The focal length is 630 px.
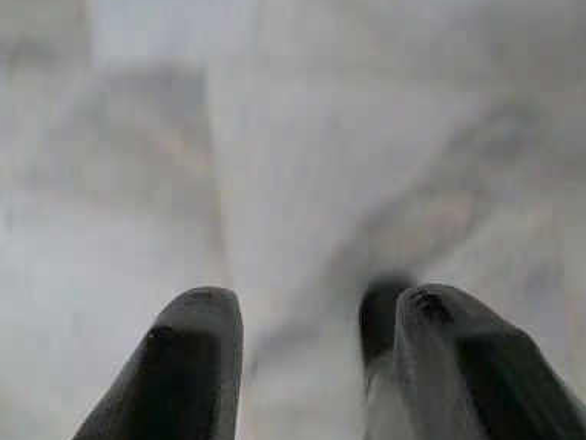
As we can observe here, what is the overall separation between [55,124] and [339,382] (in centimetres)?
43.8

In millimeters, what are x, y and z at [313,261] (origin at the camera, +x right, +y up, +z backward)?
(20, -43, -640)

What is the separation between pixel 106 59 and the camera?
72.7 centimetres

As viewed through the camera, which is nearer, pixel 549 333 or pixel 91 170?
pixel 549 333

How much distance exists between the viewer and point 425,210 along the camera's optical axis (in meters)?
0.632

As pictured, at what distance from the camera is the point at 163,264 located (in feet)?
2.181

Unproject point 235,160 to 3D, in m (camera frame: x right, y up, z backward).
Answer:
(-0.063, 0.063, -0.668)

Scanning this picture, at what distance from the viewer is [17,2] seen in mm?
799

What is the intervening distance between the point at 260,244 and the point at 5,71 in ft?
1.328

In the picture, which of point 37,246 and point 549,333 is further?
point 37,246

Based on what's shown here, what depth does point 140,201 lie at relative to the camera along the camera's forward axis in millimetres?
679

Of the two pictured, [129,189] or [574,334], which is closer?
[574,334]

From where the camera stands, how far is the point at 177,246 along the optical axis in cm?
66.5

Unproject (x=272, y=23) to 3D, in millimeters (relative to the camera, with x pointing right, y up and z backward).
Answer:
(-24, 211, -685)

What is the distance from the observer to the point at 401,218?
0.634 m

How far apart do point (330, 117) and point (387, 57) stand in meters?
0.085

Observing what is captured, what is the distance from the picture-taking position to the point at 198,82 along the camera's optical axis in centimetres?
68.9

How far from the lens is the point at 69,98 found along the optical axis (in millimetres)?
728

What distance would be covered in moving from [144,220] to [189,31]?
0.217 m

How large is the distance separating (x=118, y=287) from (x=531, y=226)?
43.3 centimetres

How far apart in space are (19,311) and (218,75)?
0.350m
